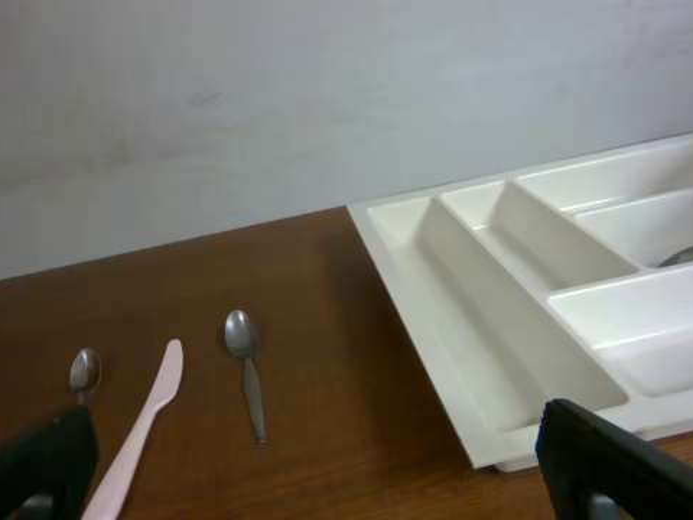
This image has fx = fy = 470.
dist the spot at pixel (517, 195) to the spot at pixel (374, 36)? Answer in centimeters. 25cm
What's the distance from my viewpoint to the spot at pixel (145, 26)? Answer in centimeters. 50cm
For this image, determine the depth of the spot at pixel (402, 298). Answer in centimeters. 35cm
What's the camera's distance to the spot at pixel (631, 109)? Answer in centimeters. 66cm
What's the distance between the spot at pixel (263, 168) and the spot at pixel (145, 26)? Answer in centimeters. 20cm
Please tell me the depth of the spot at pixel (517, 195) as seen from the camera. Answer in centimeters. 49cm
